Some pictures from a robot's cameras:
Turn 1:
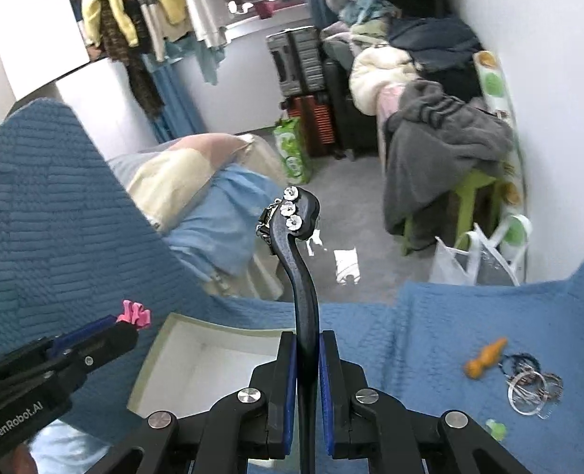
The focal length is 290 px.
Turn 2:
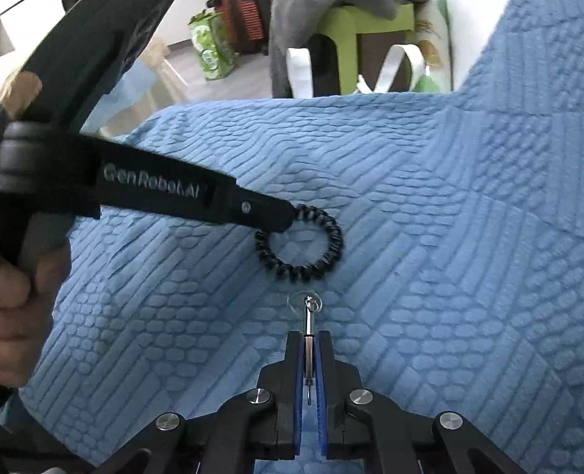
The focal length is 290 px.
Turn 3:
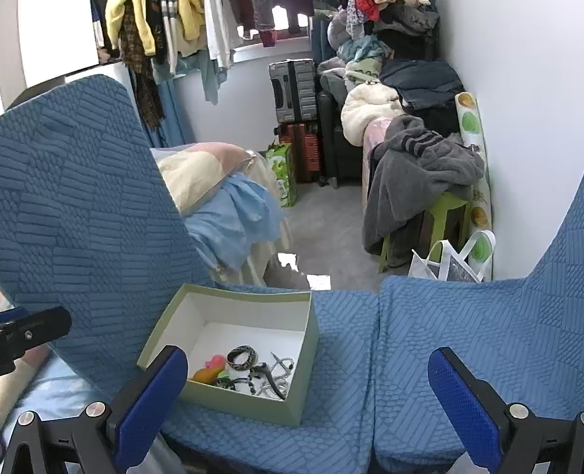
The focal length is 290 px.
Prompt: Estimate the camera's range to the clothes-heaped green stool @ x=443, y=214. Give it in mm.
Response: 810 millimeters.

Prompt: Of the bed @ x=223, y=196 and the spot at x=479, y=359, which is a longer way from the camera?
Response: The bed @ x=223, y=196.

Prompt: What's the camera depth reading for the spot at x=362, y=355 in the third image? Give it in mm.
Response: 436 millimeters.

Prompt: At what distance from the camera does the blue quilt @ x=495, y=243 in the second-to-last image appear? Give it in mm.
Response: 140 millimeters.

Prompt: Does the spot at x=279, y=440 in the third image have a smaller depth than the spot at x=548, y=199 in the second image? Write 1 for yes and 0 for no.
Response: 0

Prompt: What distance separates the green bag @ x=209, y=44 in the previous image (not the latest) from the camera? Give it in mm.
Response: 1126 millimeters.

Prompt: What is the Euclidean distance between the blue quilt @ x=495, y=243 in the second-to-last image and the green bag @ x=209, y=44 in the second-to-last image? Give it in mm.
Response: 1457 millimeters.

